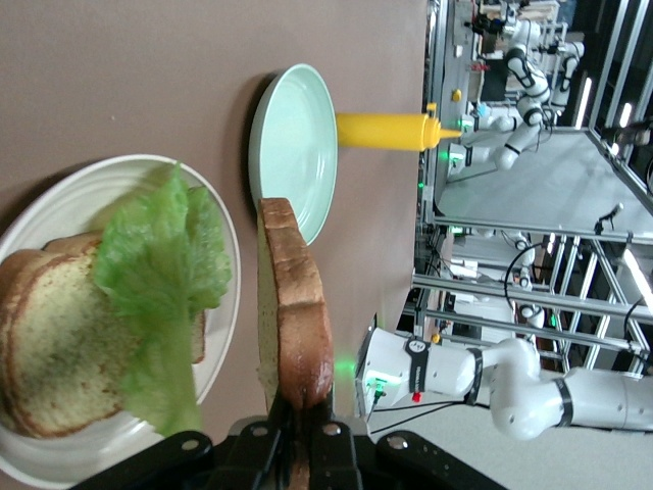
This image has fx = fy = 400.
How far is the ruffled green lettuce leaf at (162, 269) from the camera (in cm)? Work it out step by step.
Real size ~ 16.1 cm
Edges: (141, 180), (199, 423)
Size in pixels = sqrt((199 - 141)**2 + (423 - 180)**2) = 250 px
Distance from the camera = focal length * real size / size in pixels = 400 * 16.1 / 250 = 25.8 cm
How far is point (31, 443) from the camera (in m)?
0.211
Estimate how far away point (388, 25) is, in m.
0.844
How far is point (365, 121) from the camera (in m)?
0.548
